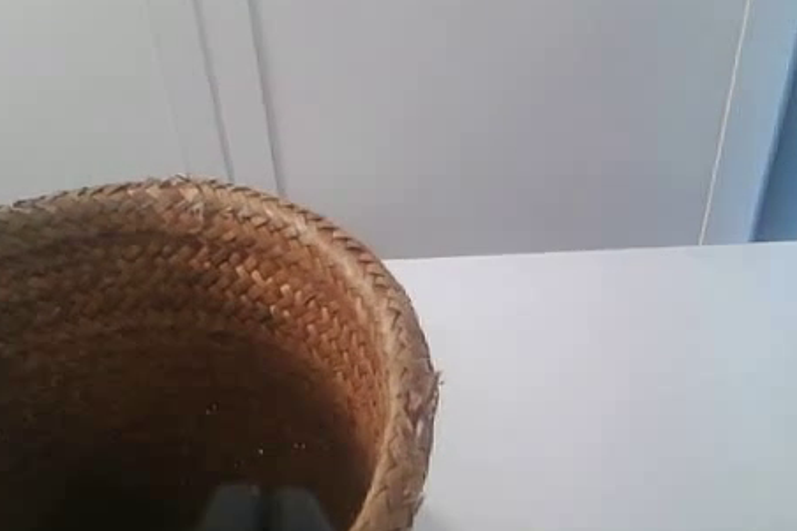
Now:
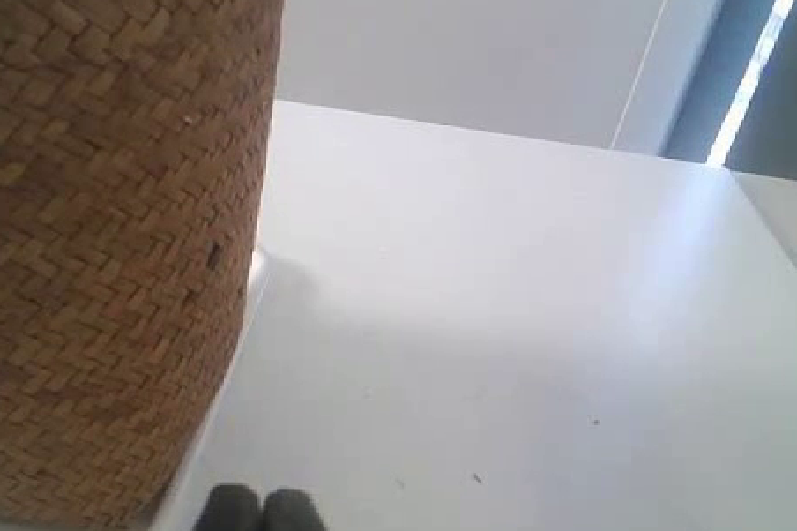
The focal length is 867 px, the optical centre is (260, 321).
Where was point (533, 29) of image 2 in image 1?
[608, 59]
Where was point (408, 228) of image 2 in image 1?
[530, 426]
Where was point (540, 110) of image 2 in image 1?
[631, 133]
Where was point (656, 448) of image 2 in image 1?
out of view
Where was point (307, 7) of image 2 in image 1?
[368, 90]
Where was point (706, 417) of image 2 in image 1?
out of view
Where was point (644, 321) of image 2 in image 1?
out of view
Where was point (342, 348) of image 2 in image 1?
out of view
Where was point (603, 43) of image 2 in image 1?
[688, 57]
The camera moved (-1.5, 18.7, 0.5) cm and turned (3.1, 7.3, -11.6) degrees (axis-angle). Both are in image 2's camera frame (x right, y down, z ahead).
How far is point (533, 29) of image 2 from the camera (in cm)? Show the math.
Match in image 1: (608, 59)
Lens distortion: small
Without the rotation = (608, 59) rotated by (-3.1, -7.3, 11.6) degrees = (520, 179)
Parallax in y = 179 - 29 = 150 px
Pixels from centre = 179 - 321 = -142 px
Depth = (focal length · move down - pixels from centre · move ahead) / parallax = (867 · 18.7 - (-142) · 0.5) / 150 = (16212.9 - (-71)) / 150 = 16283.9 / 150 = 108.6 cm
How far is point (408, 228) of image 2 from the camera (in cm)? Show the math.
Match in image 1: (530, 426)
Lens distortion: small
Without the rotation = (530, 426) rotated by (-3.1, -7.3, 11.6) degrees = (385, 510)
Parallax in y = 510 - 228 = 282 px
Pixels from centre = 510 - 321 = 189 px
Depth = (focal length · move down - pixels from centre · move ahead) / parallax = (867 · 18.7 - 189 · 0.5) / 282 = (16212.9 - 94.5) / 282 = 16118.4 / 282 = 57.2 cm
